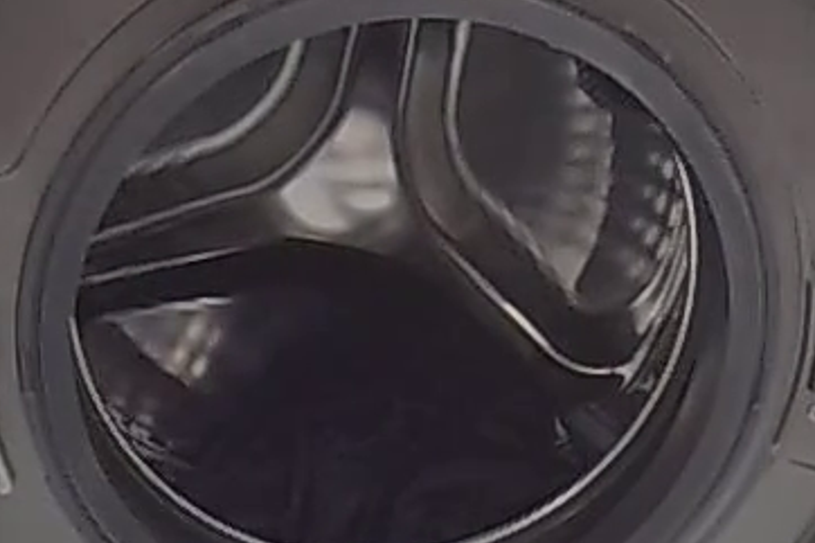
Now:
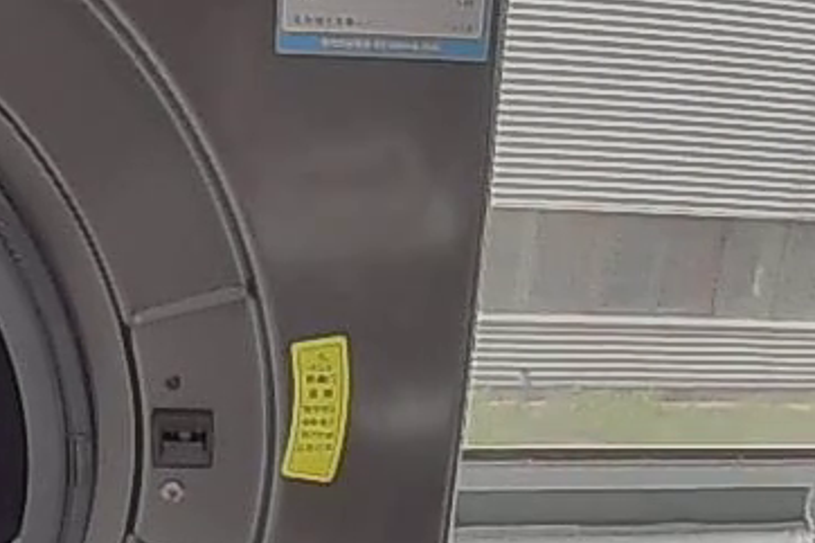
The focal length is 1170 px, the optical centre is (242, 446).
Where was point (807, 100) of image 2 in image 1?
out of view
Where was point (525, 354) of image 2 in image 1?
hidden
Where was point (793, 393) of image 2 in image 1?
out of view
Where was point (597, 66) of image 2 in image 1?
out of view
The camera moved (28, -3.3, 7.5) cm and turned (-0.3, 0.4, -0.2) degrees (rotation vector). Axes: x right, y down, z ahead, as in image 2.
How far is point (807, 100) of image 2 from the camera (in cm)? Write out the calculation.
Match in image 1: out of view, so can't triangulate
Depth ≈ 114.6 cm
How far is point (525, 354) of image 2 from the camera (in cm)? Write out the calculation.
Match in image 1: hidden, so can't triangulate
Depth ≈ 126.6 cm
